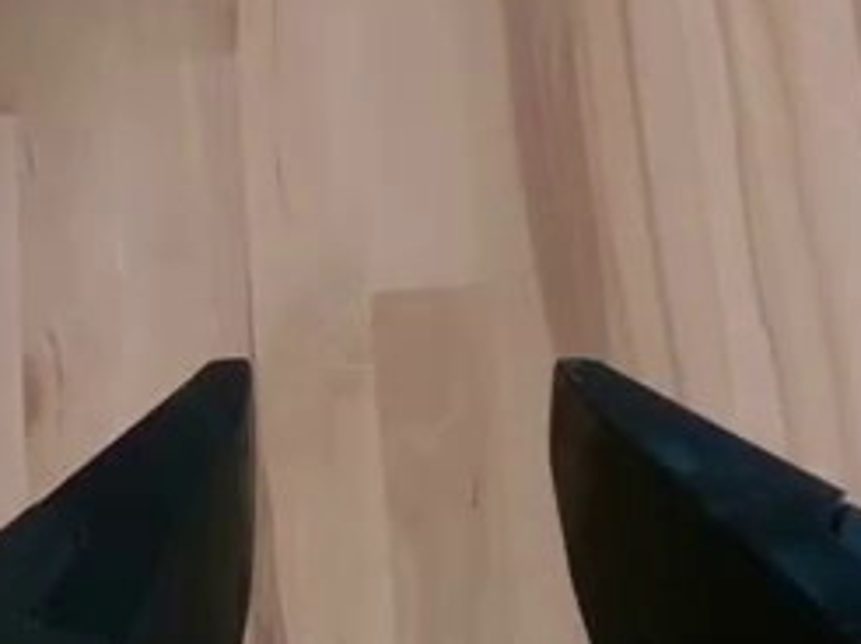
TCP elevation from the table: 34.5 centimetres
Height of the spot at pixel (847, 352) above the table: 0.0 centimetres
